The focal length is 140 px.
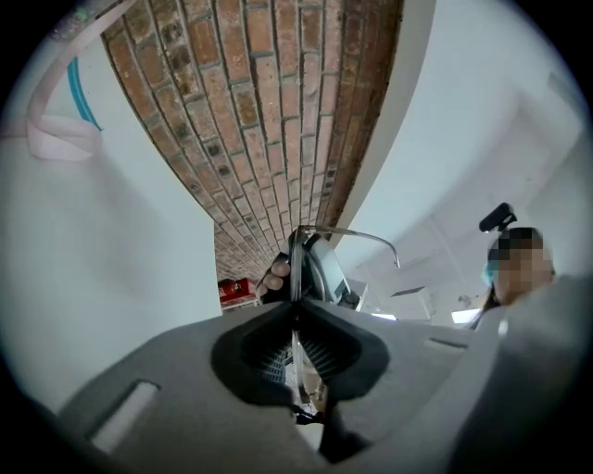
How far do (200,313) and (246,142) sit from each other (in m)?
0.514

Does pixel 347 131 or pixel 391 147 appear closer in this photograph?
pixel 391 147

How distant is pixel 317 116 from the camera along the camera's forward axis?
0.350 meters

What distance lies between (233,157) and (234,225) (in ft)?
1.207

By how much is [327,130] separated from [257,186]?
0.329 metres

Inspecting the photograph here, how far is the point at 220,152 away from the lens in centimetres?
35.1

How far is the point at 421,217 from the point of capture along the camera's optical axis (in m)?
1.016

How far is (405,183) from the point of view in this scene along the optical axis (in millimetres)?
540

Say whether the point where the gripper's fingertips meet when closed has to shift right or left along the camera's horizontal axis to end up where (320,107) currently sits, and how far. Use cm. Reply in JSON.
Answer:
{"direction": "right", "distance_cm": 6.4}

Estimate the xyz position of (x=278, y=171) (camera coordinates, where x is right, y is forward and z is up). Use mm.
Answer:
(-66, 494, 240)

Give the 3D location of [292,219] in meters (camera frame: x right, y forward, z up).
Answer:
(-0.022, 0.826, 0.094)

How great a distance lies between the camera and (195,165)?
34.9 cm

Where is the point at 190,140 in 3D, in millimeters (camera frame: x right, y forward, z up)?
(-288, 283, 261)

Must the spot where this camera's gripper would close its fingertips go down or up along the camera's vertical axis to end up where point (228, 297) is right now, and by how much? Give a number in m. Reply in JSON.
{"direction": "down", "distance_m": 0.661}

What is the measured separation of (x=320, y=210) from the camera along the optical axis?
32.86 inches

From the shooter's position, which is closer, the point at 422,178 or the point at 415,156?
the point at 415,156

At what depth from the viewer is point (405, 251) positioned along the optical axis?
4.103 feet

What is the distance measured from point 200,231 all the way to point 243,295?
126.0 centimetres

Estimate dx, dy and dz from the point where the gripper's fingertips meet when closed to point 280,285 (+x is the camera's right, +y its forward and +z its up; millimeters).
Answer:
(-26, 45, -4)

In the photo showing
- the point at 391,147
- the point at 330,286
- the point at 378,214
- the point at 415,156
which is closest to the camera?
the point at 330,286

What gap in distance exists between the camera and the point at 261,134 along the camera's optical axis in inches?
13.91

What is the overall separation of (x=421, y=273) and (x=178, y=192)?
1.805 m

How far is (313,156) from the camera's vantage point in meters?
0.486

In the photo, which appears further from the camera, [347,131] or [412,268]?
[412,268]

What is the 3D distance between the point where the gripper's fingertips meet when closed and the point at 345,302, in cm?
8.7

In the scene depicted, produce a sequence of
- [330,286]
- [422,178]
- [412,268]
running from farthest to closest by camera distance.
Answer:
[412,268], [422,178], [330,286]

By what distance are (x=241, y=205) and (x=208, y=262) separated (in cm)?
27.0
